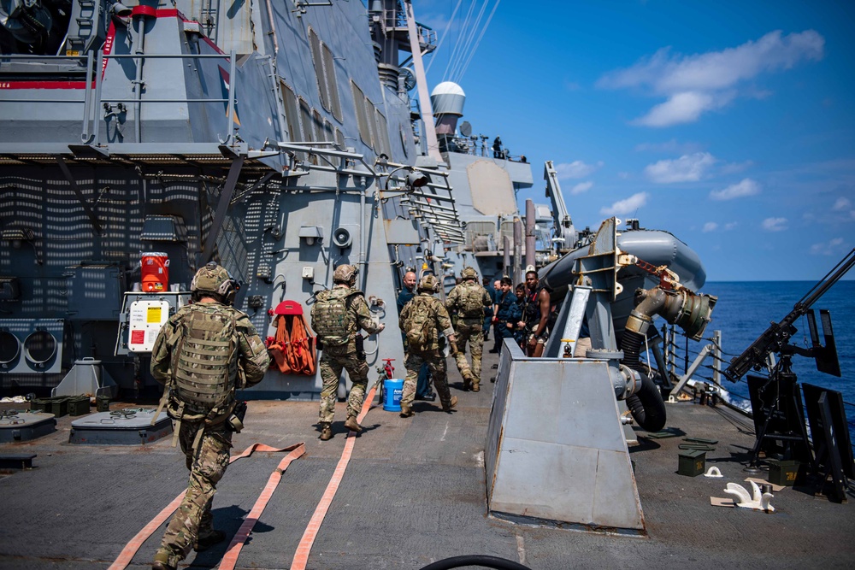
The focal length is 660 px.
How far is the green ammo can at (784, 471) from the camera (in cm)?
558.6
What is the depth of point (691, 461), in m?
5.820
